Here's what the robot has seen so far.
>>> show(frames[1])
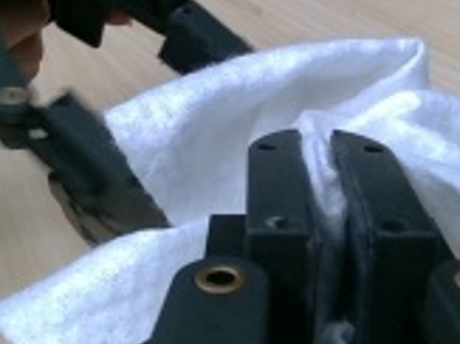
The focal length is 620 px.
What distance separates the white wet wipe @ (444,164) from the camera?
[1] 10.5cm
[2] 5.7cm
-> [1] 10.5cm
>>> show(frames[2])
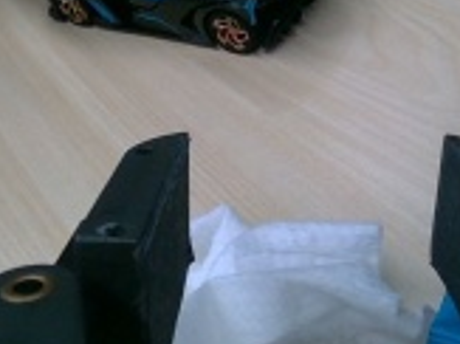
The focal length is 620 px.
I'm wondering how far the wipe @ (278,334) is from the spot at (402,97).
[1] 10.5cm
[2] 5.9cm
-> [1] 10.5cm
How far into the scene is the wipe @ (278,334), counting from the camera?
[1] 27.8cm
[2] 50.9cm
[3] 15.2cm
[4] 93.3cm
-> [3] 15.2cm
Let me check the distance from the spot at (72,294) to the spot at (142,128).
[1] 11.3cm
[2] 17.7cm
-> [2] 17.7cm
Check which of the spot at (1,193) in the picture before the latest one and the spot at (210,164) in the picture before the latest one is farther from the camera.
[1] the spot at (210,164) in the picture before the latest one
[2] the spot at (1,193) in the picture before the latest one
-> [2] the spot at (1,193) in the picture before the latest one
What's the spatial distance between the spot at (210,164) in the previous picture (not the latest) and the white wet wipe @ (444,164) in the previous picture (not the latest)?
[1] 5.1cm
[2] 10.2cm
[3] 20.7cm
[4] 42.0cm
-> [1] 5.1cm
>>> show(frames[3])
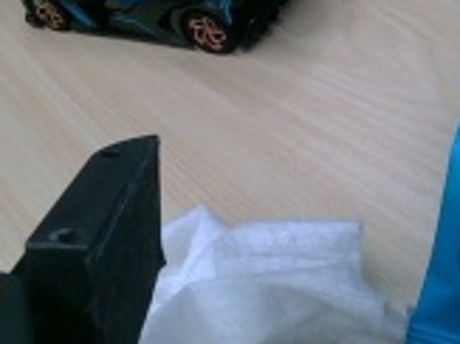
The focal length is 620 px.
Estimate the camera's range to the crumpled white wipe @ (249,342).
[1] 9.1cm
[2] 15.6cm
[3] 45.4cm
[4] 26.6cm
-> [2] 15.6cm
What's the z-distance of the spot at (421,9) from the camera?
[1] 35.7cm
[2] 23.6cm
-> [2] 23.6cm
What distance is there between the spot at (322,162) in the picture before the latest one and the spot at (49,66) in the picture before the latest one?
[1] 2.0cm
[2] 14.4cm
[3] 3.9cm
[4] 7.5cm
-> [2] 14.4cm
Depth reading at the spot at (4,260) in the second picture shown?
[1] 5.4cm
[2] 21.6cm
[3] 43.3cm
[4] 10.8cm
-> [2] 21.6cm
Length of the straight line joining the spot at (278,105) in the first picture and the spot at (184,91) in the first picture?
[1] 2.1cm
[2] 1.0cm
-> [1] 2.1cm
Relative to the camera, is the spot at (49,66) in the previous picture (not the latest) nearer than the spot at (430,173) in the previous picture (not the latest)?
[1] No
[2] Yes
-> [1] No
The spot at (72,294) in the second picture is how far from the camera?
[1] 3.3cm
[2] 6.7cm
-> [2] 6.7cm
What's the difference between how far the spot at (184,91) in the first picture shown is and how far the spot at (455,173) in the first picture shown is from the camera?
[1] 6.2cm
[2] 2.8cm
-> [2] 2.8cm
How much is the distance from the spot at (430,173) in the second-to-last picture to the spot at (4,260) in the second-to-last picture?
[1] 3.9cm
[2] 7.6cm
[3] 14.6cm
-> [3] 14.6cm
